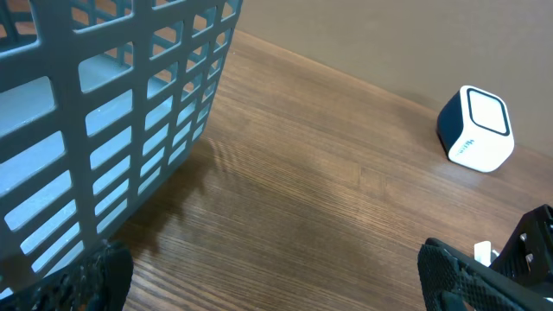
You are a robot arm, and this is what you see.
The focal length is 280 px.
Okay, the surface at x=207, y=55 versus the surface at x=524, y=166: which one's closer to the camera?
the surface at x=207, y=55
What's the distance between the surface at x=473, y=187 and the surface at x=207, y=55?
roughly 43.5 cm
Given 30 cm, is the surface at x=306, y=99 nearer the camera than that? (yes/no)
no
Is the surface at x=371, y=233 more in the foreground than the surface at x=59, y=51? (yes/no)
no
